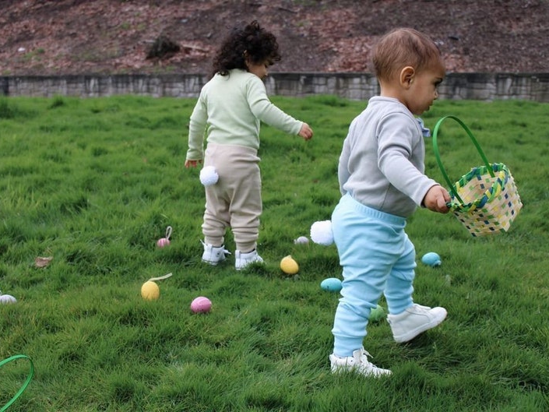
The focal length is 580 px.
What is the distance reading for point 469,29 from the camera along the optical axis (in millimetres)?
14186

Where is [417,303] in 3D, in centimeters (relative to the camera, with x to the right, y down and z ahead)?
(84, 57, 341)

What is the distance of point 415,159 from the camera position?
2.55 meters

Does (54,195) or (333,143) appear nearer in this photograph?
(54,195)

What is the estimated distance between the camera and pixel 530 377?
104 inches

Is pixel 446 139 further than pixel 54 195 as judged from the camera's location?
Yes

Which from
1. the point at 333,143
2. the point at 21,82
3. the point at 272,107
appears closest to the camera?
the point at 272,107

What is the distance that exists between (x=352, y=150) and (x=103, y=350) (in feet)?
4.94

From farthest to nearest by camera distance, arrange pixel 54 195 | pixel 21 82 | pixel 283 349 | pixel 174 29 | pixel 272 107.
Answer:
pixel 174 29 → pixel 21 82 → pixel 54 195 → pixel 272 107 → pixel 283 349

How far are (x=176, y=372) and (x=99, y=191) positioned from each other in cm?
318

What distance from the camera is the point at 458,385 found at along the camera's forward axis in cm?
256

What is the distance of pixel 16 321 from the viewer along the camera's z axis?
3.08 meters

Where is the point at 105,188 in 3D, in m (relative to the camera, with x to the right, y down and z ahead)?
(-1.60, -0.16, 5.49)

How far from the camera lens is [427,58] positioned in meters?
2.46

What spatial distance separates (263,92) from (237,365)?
6.34ft

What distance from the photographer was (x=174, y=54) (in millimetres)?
14802

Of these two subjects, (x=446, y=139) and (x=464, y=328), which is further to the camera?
(x=446, y=139)

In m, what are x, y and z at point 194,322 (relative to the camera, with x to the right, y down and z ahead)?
(-0.43, 0.62, 3.10)

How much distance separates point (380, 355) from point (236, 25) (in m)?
2.41

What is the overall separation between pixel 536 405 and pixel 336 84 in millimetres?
9443

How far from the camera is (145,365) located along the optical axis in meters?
2.69

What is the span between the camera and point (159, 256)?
13.8 feet

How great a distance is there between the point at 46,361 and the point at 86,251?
5.02 ft
